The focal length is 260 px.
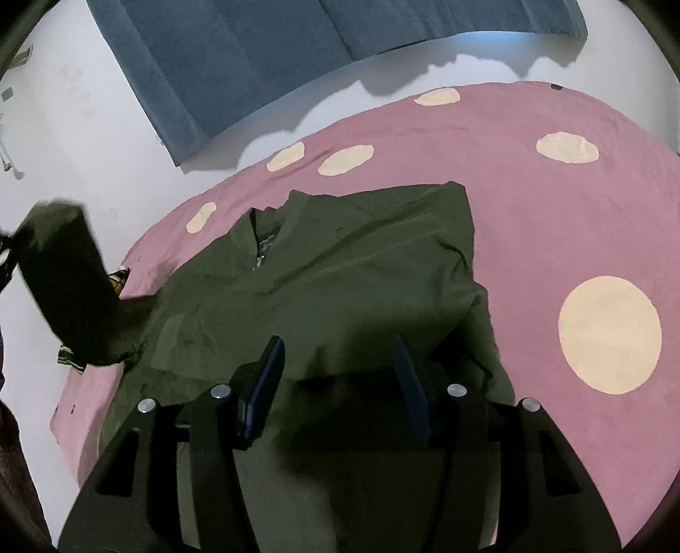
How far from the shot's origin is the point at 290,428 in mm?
158

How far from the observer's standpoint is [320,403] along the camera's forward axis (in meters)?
0.163

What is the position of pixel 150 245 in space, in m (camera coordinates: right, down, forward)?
(-0.639, -0.095, 0.696)

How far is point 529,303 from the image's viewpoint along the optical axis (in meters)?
0.153

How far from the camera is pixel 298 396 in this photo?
17.4 centimetres

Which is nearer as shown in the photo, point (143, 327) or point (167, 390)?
point (167, 390)

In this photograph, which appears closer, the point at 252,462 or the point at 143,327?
the point at 252,462

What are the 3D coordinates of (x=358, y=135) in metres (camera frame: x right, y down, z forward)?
(0.032, -0.271, 0.460)

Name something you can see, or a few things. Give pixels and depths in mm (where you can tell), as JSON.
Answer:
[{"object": "olive green jacket", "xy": [340, 277], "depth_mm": 227}, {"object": "raised sleeve", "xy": [60, 272]}, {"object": "pink bed sheet", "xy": [553, 213], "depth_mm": 185}]

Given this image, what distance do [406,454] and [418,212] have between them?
199 millimetres

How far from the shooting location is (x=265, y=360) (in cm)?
9.8

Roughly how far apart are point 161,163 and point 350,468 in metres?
1.144

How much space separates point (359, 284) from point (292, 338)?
0.237ft

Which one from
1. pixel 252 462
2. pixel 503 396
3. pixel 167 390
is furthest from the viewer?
pixel 167 390

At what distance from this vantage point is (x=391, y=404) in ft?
0.470

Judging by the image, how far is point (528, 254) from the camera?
177 millimetres

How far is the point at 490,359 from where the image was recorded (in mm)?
130

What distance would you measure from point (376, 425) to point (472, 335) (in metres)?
0.080
